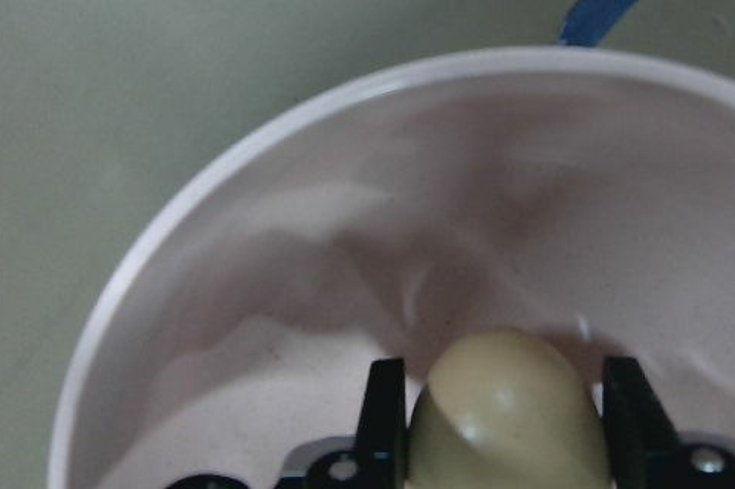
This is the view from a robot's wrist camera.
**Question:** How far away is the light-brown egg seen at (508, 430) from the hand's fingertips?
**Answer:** 2.9 centimetres

